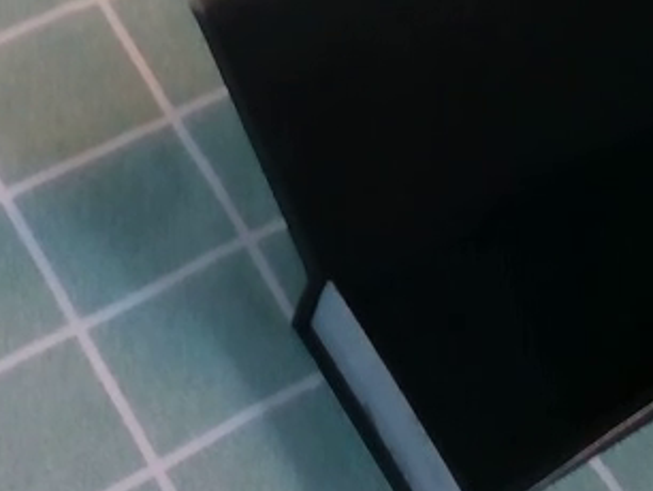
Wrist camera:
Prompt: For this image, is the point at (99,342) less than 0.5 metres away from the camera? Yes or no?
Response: Yes

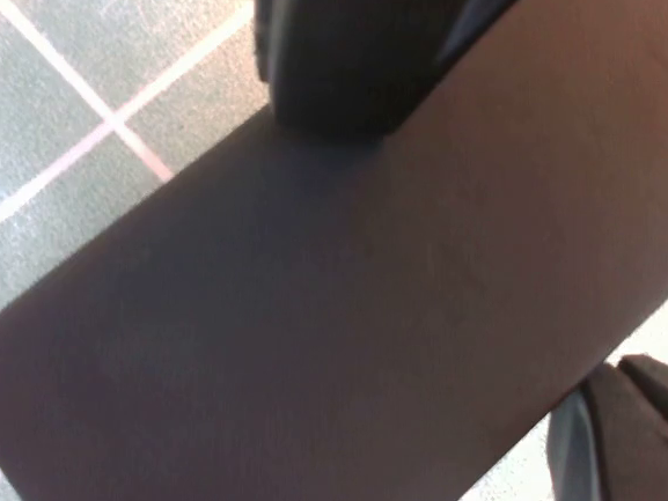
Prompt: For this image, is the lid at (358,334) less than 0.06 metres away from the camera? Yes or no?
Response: No

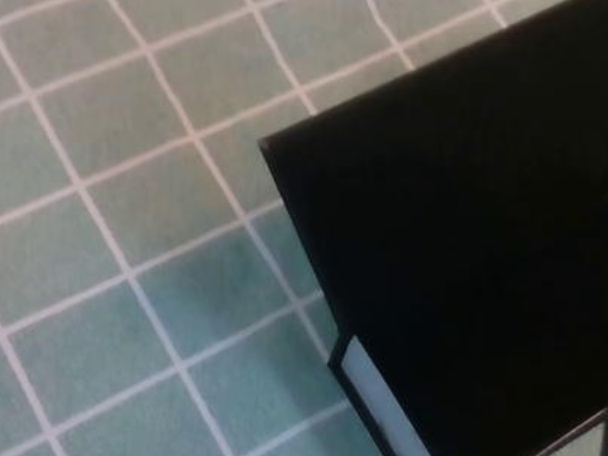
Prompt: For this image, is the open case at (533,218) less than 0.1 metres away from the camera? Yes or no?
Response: No

